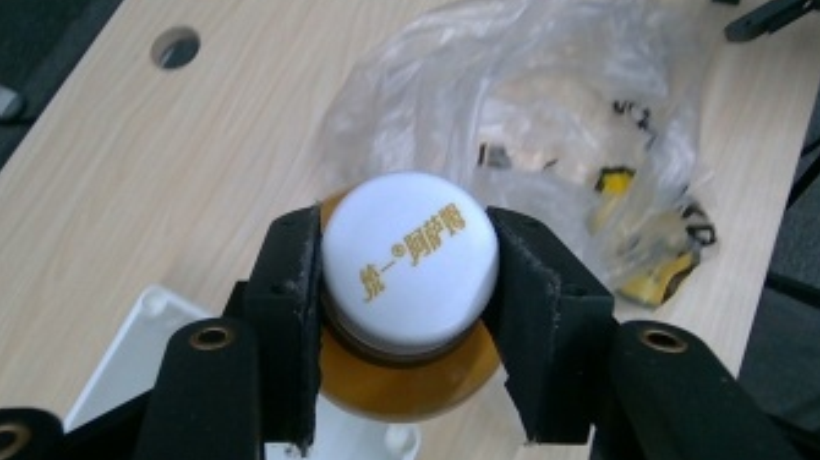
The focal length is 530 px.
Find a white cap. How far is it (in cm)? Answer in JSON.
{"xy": [410, 241], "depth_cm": 9.1}
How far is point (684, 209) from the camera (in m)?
0.35
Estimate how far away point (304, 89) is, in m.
0.47
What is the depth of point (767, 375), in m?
0.45
